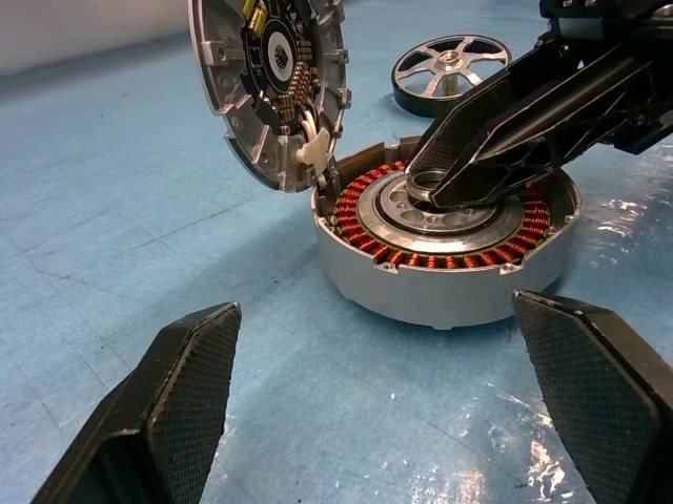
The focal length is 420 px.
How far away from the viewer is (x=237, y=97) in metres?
0.115

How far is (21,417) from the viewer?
12.3cm

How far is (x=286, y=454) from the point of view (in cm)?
11.2

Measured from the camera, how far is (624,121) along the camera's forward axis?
0.426 feet

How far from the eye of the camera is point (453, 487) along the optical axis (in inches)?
4.07

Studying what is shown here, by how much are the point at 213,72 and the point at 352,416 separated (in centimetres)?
10.1

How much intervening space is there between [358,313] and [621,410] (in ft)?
0.305

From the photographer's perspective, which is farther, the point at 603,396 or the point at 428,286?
the point at 428,286

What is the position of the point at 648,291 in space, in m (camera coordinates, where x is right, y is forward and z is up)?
(0.110, 0.145, -0.013)

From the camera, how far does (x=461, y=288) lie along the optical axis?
4.68 inches

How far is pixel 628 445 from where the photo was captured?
6.5cm

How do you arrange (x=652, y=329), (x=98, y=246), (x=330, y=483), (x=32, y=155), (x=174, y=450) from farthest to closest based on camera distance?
(x=32, y=155) > (x=98, y=246) > (x=652, y=329) > (x=330, y=483) > (x=174, y=450)

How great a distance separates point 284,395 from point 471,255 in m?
0.072

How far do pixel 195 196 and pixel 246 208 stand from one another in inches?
1.28

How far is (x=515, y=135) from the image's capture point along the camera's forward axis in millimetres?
129

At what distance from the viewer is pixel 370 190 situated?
16.3 centimetres

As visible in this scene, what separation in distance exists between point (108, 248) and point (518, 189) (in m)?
0.175

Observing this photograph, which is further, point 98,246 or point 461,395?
point 98,246

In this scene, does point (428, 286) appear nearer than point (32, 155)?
Yes

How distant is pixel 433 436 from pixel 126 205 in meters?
0.186

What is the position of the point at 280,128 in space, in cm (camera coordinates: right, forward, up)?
(-2.0, 14.1, 4.3)

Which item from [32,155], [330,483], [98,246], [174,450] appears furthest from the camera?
[32,155]

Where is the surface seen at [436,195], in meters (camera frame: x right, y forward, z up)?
(0.034, 0.141, 0.020)
